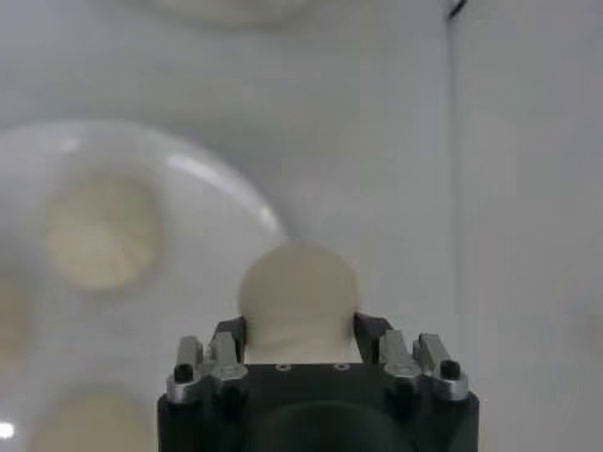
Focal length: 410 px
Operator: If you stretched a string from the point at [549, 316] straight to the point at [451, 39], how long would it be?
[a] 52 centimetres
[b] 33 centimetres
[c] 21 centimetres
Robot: b
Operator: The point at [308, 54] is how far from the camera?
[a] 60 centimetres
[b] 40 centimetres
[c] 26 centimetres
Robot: b
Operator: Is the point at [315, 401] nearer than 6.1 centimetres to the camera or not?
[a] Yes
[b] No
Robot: b
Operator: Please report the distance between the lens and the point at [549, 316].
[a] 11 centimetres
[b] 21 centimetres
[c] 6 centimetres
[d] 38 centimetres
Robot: d
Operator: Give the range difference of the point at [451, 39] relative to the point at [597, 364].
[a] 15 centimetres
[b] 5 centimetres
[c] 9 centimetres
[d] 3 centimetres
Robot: a
